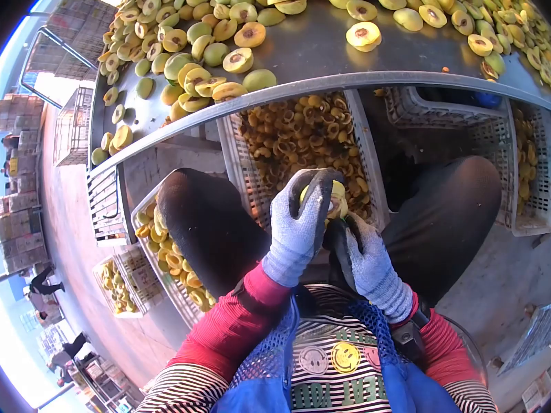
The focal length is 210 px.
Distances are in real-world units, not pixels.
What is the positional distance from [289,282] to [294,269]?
19 millimetres

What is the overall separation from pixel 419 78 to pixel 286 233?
0.30 metres

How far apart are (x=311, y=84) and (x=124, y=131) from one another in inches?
18.45

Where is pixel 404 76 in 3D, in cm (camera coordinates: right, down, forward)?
(18.5, -19.2, 22.2)

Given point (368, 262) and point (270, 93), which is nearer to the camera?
point (368, 262)

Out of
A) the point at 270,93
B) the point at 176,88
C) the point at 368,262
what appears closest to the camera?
the point at 368,262

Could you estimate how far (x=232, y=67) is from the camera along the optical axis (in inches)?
12.41

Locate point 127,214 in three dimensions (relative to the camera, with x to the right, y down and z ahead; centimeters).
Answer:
(-74.2, 3.5, 87.2)

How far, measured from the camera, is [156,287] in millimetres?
961

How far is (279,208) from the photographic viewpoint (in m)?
0.23

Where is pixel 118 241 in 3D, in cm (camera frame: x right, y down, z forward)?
(-111.1, 23.8, 116.8)

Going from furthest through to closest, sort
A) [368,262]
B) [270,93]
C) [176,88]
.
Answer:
[176,88]
[270,93]
[368,262]

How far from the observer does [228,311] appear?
25.4cm

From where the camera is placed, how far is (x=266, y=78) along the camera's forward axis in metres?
0.31

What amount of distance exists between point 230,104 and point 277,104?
270 millimetres

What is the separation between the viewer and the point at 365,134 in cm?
41.2

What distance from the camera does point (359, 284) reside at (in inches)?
8.63

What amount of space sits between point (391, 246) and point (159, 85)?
62.6cm

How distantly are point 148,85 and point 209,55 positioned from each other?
217 millimetres

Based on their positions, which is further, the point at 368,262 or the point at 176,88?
the point at 176,88

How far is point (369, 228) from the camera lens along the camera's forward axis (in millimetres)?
231

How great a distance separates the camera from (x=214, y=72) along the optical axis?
0.36 metres
